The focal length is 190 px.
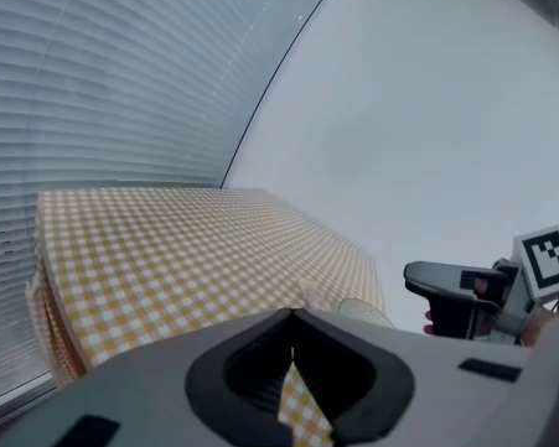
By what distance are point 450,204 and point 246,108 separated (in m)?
0.785

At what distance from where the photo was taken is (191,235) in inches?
12.23

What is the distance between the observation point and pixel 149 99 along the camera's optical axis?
280 millimetres

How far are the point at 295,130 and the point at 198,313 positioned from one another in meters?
0.734

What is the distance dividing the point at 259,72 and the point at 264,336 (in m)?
0.622

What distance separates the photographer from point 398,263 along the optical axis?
26.40 inches

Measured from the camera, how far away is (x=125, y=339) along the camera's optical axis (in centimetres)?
12.4

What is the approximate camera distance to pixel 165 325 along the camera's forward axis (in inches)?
6.28

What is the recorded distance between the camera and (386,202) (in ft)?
2.130

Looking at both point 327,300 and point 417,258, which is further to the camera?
point 417,258

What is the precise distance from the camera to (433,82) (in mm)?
459

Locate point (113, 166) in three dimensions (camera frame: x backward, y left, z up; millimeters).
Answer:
(-294, 332, 112)

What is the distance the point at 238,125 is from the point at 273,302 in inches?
20.08

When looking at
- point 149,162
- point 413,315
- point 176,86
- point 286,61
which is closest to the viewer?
point 176,86

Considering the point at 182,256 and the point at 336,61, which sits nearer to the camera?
the point at 182,256

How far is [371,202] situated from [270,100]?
521mm

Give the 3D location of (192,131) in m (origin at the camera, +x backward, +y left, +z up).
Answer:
(-0.414, 0.217, 0.227)

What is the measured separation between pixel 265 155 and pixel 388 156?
18.84 inches

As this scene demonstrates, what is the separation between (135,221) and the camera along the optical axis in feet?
0.870

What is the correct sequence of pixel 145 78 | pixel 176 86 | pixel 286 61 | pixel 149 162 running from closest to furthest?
1. pixel 145 78
2. pixel 176 86
3. pixel 149 162
4. pixel 286 61

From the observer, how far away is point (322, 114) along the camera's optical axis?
652 mm

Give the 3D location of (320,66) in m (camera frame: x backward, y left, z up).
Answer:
(-0.567, -0.150, 0.592)
